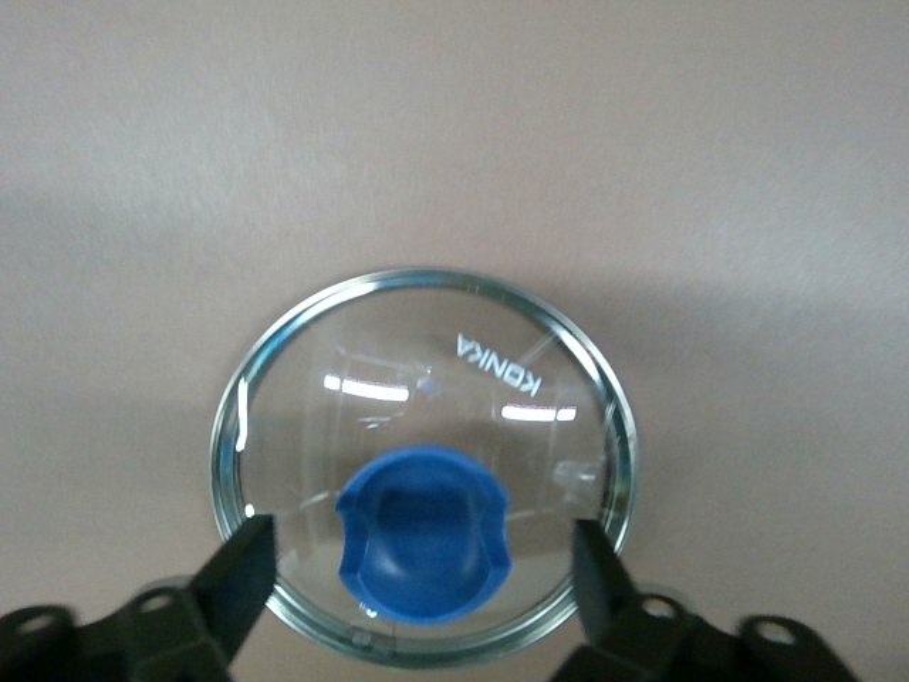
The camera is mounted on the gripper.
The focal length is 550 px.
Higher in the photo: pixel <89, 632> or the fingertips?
In the photo, the fingertips appear higher than pixel <89, 632>.
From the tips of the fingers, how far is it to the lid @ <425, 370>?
Around 7.9 centimeters, I'd say.
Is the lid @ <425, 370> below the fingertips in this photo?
No.
